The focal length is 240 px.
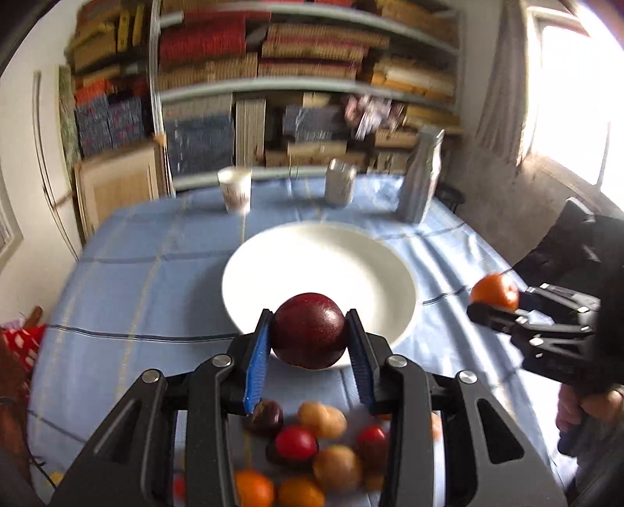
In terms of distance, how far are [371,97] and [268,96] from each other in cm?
59.7

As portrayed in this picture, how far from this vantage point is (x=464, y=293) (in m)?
0.326

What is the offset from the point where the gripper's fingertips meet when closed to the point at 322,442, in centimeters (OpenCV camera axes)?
(1.3, 13.9, 4.6)

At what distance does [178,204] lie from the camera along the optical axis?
1.721 ft

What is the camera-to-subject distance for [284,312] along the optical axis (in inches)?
4.25

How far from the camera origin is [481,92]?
37.92 inches

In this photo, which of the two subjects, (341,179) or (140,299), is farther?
(341,179)

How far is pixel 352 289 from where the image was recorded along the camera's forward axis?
0.334 meters

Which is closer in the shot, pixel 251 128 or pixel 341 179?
pixel 341 179

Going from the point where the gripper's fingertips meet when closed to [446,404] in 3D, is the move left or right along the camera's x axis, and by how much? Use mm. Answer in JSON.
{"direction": "right", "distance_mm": 47}

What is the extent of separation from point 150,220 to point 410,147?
1433 mm

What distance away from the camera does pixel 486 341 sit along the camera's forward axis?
256 millimetres

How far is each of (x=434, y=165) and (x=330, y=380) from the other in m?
0.431

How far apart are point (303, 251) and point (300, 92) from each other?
1146 millimetres

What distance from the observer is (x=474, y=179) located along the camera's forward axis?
51.76 inches

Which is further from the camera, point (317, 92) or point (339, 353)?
point (317, 92)

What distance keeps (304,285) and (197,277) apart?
166 mm

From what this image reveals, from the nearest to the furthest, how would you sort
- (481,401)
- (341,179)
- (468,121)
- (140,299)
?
(481,401) → (140,299) → (341,179) → (468,121)

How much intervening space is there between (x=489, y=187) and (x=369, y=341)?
1.694 meters

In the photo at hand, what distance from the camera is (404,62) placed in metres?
1.051

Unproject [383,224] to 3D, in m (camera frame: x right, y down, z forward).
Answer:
(0.156, -0.070, 0.485)

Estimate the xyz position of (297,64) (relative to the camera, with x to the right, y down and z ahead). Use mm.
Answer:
(-59, -1002, 952)

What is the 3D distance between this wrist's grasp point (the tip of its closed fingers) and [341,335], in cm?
2.8

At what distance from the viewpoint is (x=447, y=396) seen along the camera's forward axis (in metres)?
0.060

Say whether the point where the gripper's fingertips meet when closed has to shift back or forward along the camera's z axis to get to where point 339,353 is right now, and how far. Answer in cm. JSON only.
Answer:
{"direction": "back", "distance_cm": 2.1}

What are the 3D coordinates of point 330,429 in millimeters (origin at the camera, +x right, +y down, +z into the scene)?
(19, 144, 163)

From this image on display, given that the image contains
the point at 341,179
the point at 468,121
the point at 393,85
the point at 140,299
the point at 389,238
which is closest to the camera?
the point at 140,299
